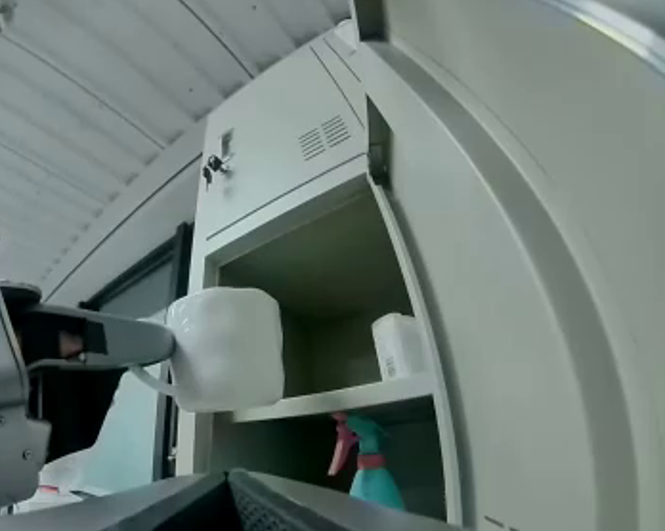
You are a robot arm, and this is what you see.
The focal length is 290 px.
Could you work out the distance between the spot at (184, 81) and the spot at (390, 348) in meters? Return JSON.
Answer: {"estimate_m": 1.862}
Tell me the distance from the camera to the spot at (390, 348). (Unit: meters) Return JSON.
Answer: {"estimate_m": 0.330}
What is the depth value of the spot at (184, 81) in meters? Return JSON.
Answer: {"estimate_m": 1.466}
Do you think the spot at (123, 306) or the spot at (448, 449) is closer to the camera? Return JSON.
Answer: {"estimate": "spot at (448, 449)"}
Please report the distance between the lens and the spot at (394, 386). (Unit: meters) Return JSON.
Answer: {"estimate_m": 0.272}
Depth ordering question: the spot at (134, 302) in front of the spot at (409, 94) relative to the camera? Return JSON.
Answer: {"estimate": false}
